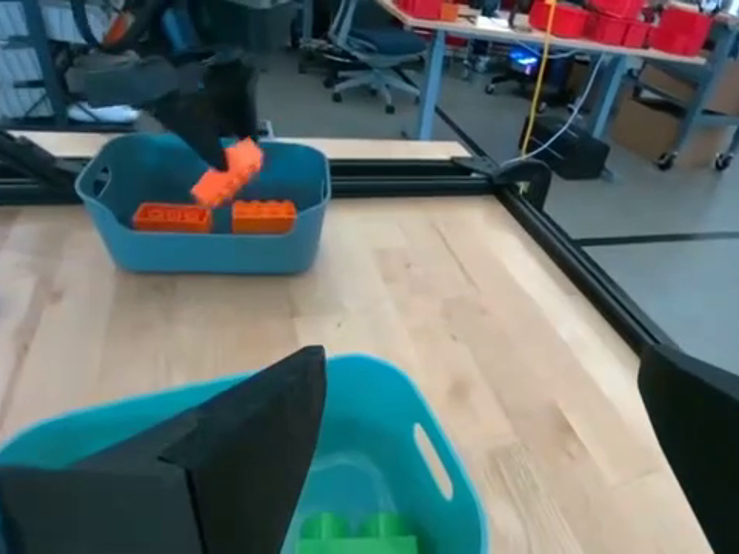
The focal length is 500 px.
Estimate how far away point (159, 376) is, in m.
0.36
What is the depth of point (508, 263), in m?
0.56
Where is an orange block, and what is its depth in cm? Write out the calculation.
Position in the image: (160, 217)
Opposite edges: (133, 217), (211, 217)
Apparent span = 211 - 133 = 78 px
Actual span ≈ 7.0 cm
Distance from the camera = focal length * actual span / apparent span = 500 * 7.0 / 78 = 44.9 cm
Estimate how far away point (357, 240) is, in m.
0.54
